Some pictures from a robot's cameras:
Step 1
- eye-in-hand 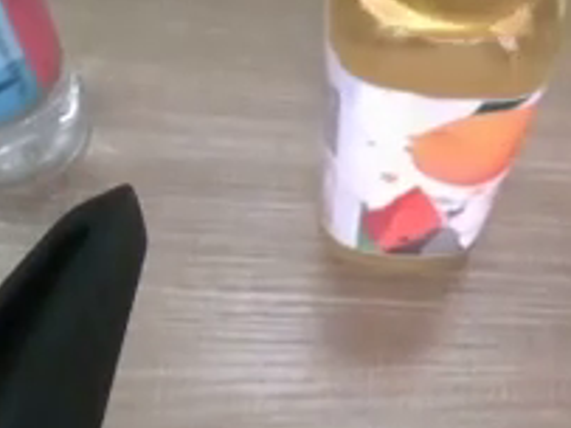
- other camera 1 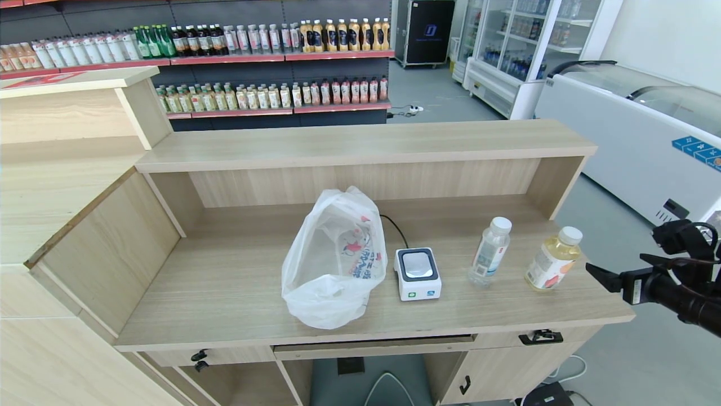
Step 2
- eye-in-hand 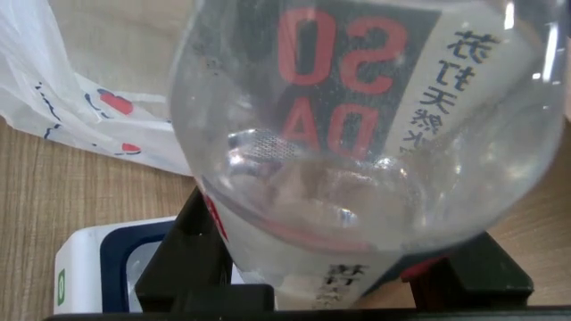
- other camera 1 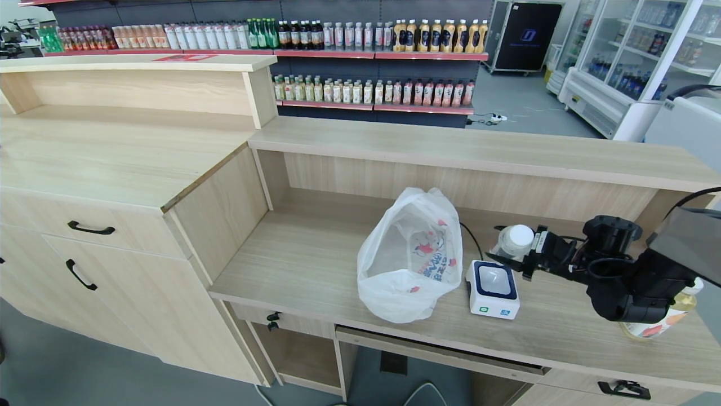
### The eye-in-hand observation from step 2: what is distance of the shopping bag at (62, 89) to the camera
About 0.141m from the camera.

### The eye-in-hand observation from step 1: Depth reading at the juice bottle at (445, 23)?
It's roughly 0.225m from the lens.

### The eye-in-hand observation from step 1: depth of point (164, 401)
0.333m, roughly.

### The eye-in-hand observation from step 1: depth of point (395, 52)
Somewhere near 0.234m.

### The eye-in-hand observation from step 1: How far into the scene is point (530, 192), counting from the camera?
Close to 0.369m.

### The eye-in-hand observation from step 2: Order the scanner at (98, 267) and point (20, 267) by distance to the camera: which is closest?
It's the scanner at (98, 267).

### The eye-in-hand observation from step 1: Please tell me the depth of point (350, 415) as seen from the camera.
Close to 0.331m.

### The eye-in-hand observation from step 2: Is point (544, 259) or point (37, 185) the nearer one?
Point (37, 185) sits closer.

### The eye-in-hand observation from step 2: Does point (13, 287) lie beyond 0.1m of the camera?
yes

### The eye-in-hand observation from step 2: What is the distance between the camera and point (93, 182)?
It's 0.220m away.

